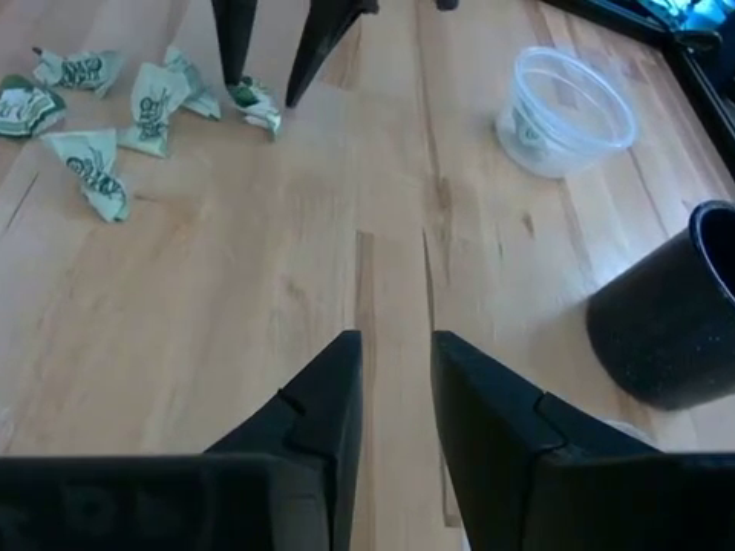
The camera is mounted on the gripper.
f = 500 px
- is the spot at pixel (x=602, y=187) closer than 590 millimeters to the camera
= Yep
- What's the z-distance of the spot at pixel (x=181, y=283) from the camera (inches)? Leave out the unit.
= 9.3
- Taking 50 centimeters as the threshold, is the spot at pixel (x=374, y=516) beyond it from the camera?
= Nope
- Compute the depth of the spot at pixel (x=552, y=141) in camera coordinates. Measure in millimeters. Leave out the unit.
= 353
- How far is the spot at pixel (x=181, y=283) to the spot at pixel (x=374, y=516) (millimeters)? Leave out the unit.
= 136
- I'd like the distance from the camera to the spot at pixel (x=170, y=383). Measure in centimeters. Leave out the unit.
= 21.0
